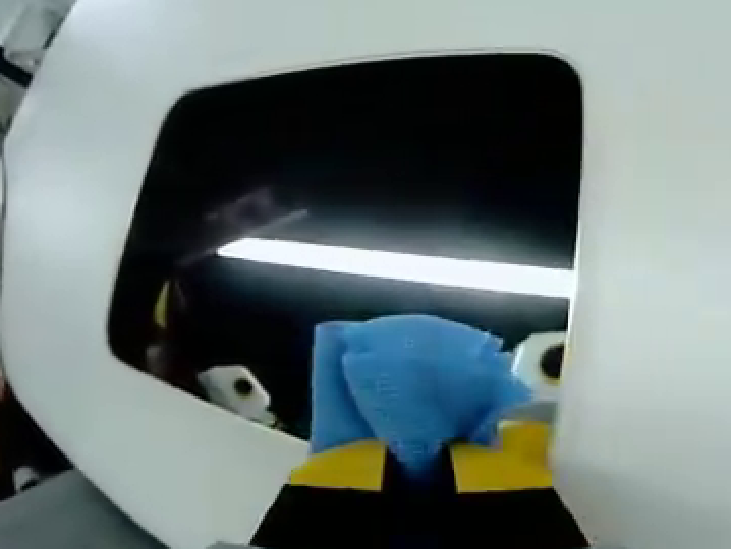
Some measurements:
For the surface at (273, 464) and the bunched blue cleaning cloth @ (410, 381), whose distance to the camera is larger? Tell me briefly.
Probably the surface at (273, 464).
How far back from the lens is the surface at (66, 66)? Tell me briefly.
Its depth is about 0.401 meters.
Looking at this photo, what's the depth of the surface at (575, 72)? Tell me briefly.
Looks like 0.133 meters.
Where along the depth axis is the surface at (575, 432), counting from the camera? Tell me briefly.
Roughly 0.115 meters from the viewpoint.
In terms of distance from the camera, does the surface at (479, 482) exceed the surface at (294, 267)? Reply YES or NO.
NO
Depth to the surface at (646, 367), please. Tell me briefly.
Maybe 0.110 meters.
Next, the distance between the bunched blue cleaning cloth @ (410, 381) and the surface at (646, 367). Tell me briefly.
It comes to 0.076 meters.
